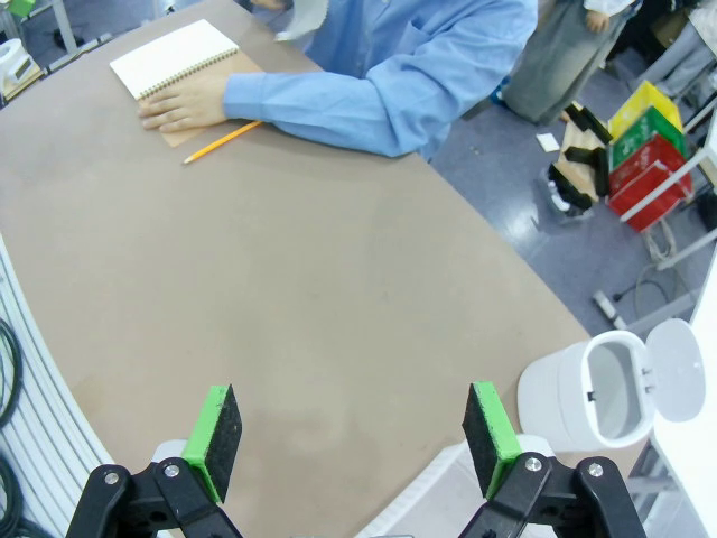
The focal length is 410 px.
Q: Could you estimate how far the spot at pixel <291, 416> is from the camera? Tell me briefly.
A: Roughly 1.4 ft from the viewpoint.
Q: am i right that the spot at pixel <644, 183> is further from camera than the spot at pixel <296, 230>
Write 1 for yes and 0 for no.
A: 1
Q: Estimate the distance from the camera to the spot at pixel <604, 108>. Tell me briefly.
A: 7.7 ft or so.
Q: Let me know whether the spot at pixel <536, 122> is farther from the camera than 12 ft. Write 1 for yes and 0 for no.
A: 0
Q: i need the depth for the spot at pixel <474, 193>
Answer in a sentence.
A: I'd estimate 5.7 ft.
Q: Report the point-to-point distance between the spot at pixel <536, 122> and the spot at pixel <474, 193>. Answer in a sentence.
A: My estimate is 2.5 ft.
